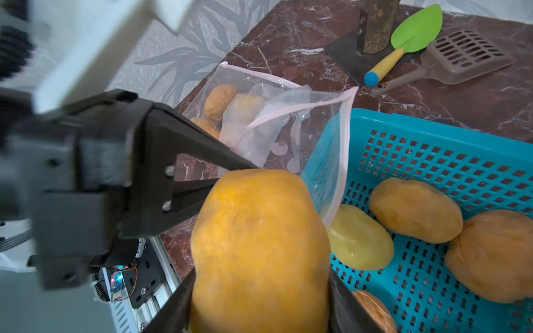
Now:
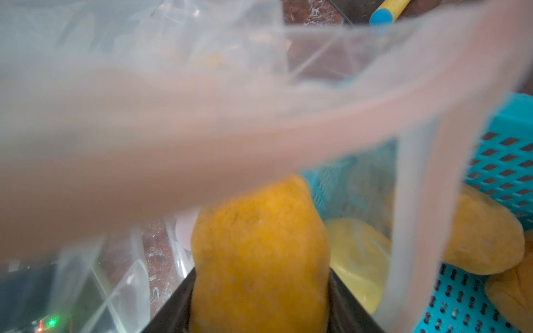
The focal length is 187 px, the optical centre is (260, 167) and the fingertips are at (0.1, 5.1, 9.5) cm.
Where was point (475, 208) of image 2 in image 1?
[423, 193]
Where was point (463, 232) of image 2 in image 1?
[416, 209]
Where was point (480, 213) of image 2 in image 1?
[427, 196]
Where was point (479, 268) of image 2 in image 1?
[430, 234]
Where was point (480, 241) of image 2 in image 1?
[427, 215]
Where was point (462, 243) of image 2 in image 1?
[415, 216]
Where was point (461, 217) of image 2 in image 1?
[414, 199]
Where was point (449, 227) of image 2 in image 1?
[407, 206]
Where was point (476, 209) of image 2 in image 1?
[424, 194]
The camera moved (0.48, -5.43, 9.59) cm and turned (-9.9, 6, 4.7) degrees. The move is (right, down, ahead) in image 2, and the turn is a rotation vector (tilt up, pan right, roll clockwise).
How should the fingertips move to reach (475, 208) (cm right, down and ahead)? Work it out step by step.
Same point in image 1: (423, 193)
Lens distortion: small
With the camera's turn undone = (423, 193) rotated by (9.9, -6, -4.7) degrees = (391, 148)
Shift in x = 391 − 475 = -84 px
Pixels from centre = 391 − 260 = 131 px
Depth = (focal length × move right − pixels from centre × move ahead) ÷ shift = (187 × 0.48 − 131 × 9.59) ÷ (-84) = (89.76 − 1256.29) ÷ (-84) = -1166.53 ÷ (-84) = 13.9 cm
Right of the camera ≈ 16.0 cm
Down from the camera ≈ 2.8 cm
From the fingertips = (right, down, depth) − fingertips = (16.0, 2.8, 13.9) − (0.1, 5.1, 9.5) = (15.9, -2.3, 4.4) cm
Between the fingers? no
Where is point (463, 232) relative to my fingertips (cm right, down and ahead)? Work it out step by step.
Same point in image 1: (416, 209)
Lens distortion: small
With the camera's turn undone = (416, 209) rotated by (9.9, -6, -4.7) degrees = (384, 163)
Shift in x = 384 − 463 = -79 px
Pixels from centre = 384 − 260 = 124 px
Depth = (focal length × move right − pixels from centre × move ahead) ÷ shift = (187 × 0.48 − 124 × 9.59) ÷ (-79) = (89.76 − 1189.16) ÷ (-79) = -1099.4 ÷ (-79) = 13.9 cm
Right of the camera ≈ 15.1 cm
Down from the camera ≈ 4.5 cm
From the fingertips = (right, down, depth) − fingertips = (15.1, 4.5, 13.9) − (0.1, 5.1, 9.5) = (15.0, -0.6, 4.4) cm
Between the fingers? no
